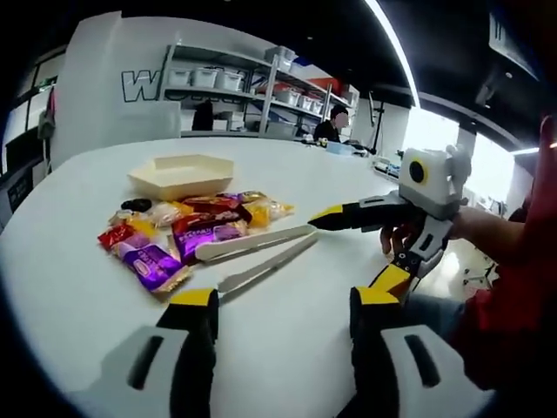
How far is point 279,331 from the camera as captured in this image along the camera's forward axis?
0.110 metres

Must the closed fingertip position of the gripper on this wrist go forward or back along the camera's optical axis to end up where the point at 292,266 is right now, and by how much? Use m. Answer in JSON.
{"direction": "forward", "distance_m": 0.052}

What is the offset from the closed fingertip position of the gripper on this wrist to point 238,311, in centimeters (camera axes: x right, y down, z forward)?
(-3.0, 2.5, -0.5)

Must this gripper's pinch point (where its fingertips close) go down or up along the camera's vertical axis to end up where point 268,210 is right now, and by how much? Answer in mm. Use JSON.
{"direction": "up", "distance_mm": 49}

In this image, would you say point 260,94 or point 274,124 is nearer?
point 274,124

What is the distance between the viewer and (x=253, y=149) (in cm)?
80.4

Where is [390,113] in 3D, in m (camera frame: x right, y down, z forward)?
(3.348, -2.969, 4.417)

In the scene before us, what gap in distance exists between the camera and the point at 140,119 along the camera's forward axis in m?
0.757

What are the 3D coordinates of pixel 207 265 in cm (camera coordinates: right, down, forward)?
(-6.9, 5.2, 15.6)

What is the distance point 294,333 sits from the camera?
0.110 meters

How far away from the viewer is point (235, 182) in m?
0.366

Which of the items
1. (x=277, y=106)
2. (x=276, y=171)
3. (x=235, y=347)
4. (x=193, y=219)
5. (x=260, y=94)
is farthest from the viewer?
(x=277, y=106)

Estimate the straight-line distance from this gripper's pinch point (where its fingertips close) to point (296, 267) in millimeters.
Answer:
54

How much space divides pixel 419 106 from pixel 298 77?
3760 millimetres

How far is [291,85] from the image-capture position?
298.5cm

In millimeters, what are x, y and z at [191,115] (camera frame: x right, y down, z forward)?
(-1163, -1198, 1914)

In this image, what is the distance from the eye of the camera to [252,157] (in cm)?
63.1

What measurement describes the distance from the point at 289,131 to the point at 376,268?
2417 mm

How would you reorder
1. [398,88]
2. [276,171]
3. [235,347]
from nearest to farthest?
[235,347] → [276,171] → [398,88]

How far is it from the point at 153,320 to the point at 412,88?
4.739 m

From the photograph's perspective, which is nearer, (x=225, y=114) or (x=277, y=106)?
(x=225, y=114)

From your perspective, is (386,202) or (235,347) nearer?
(235,347)

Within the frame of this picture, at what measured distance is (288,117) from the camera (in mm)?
3303

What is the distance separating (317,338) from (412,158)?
0.190 metres

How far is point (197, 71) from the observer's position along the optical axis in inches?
58.45

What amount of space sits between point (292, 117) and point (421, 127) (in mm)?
3928

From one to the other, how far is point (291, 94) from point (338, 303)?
315.0 cm
